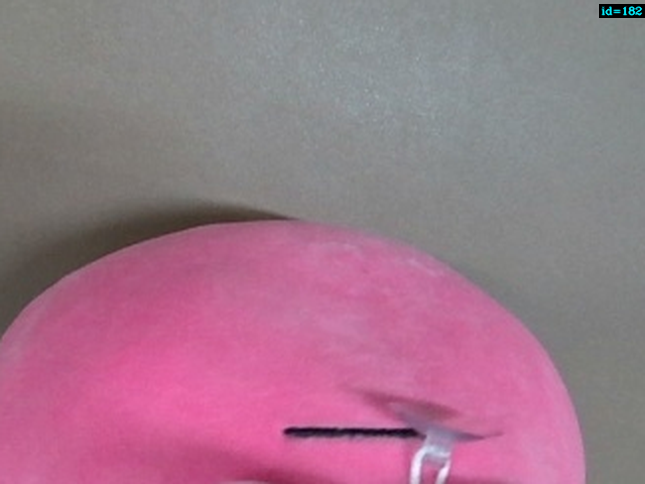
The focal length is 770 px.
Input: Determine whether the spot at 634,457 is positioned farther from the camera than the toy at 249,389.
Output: yes
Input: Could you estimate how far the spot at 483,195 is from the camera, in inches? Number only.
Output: 11.7
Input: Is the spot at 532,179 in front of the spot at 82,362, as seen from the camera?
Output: no
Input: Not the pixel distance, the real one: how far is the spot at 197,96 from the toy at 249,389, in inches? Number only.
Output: 5.1
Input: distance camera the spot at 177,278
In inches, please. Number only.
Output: 7.7
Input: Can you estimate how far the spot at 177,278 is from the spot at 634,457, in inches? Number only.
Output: 9.6
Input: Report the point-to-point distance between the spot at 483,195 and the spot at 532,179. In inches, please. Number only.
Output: 0.8
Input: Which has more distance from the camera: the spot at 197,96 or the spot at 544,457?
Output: spot at 197,96
